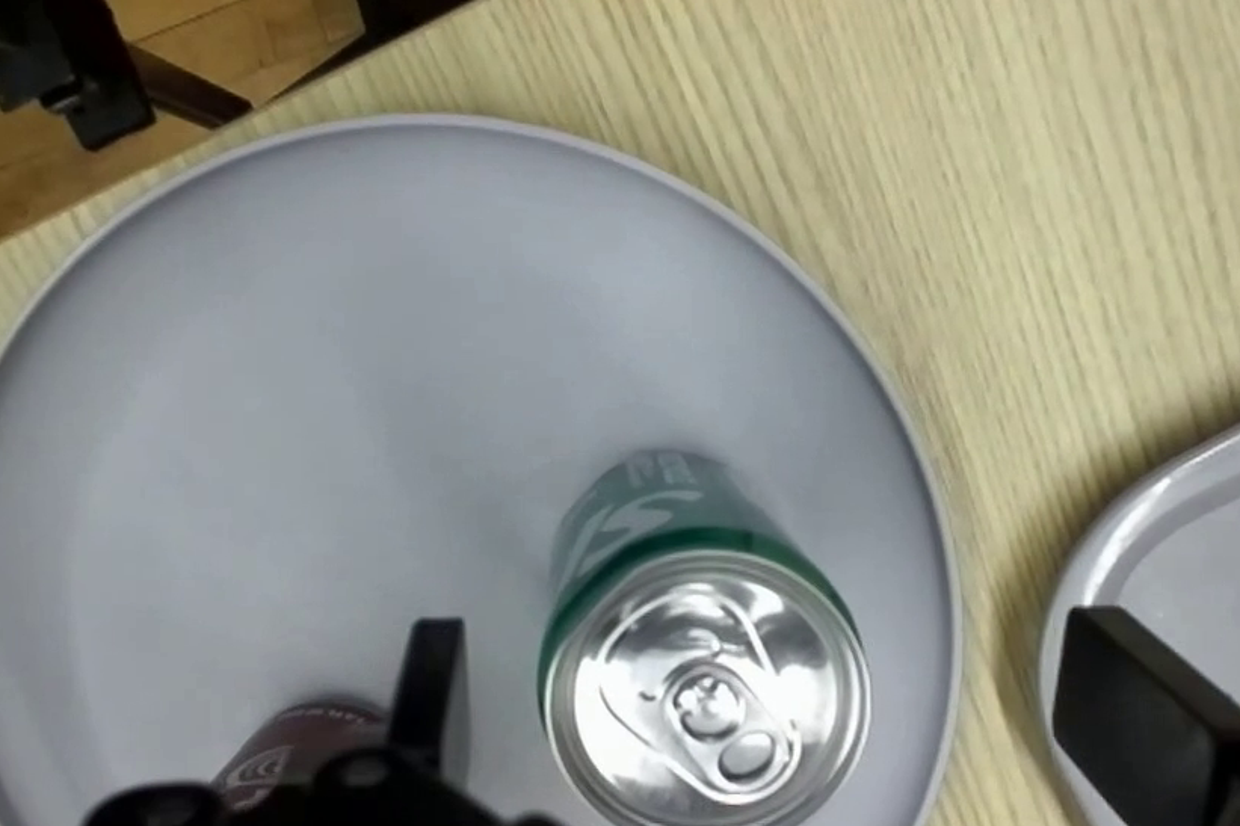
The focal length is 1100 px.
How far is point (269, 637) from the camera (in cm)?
29.8
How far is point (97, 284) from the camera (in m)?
0.275
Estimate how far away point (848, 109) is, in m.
0.262
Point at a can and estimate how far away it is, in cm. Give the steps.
Location: (704, 669)
Opposite edges: (564, 773), (804, 555)
Size in the image = √((804 − 564)² + (773 − 555)²) = 324 px
Real size ≈ 5.5 cm
Distance from the camera = focal length × real size ÷ size in the image = 1100 × 5.5 ÷ 324 = 18.7 cm
